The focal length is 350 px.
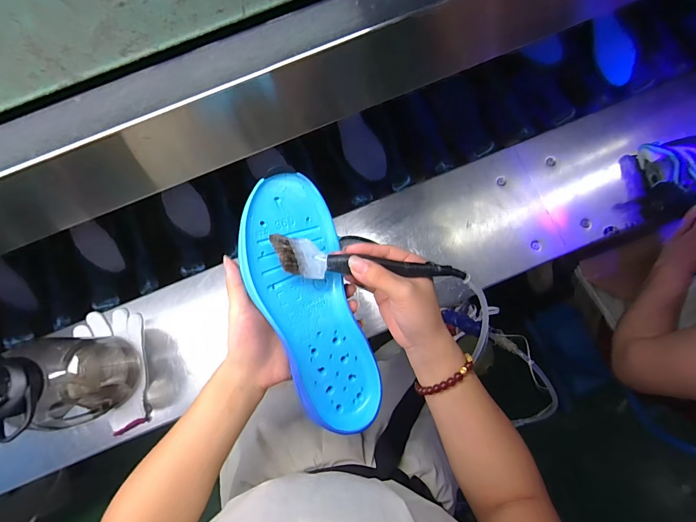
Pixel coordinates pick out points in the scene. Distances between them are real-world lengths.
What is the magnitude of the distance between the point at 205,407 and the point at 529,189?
27.02 inches

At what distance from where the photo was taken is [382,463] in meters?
0.390

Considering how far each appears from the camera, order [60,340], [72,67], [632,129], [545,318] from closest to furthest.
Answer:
1. [72,67]
2. [60,340]
3. [632,129]
4. [545,318]

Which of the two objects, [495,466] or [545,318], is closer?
[495,466]

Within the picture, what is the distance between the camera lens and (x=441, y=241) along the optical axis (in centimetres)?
67.2

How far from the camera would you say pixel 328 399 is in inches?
13.37

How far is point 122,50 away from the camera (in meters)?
0.292

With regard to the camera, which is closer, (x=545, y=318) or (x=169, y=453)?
(x=169, y=453)

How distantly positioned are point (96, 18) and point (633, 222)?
90.0cm

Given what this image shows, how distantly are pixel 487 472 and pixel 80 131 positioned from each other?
1.462ft

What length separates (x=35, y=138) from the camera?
277 millimetres

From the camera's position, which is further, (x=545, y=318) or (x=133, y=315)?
(x=545, y=318)

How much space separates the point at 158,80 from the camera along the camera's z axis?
0.279 m

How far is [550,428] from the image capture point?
1520mm

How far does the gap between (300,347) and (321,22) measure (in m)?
0.275

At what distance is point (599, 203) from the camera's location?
2.288 ft

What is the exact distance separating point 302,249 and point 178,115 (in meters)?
0.450

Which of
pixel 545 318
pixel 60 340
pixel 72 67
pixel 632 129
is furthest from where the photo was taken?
pixel 545 318

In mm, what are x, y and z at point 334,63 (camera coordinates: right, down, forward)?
(-23, -366, 648)

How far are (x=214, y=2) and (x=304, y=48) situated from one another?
0.091 meters

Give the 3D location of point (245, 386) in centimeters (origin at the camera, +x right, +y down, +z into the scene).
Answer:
(-9.5, 11.7, 33.0)

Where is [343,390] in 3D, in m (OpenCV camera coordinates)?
(-0.003, 0.130, 0.348)

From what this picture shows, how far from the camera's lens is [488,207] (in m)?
0.680
